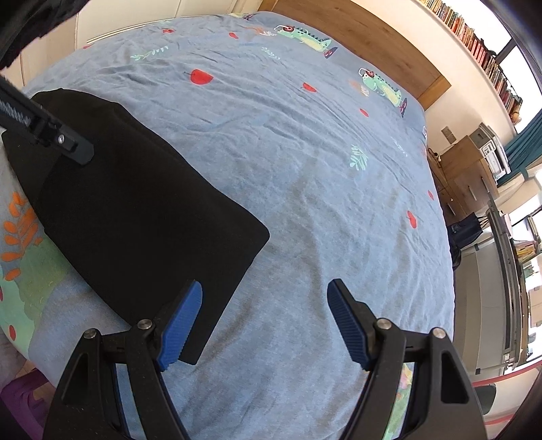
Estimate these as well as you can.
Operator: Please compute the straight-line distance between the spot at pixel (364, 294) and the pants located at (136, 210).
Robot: Approx. 289 mm.
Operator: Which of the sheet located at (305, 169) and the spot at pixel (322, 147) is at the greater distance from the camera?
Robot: The spot at pixel (322, 147).
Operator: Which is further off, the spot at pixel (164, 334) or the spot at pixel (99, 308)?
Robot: The spot at pixel (99, 308).
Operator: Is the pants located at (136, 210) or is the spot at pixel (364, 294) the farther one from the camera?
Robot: The spot at pixel (364, 294).
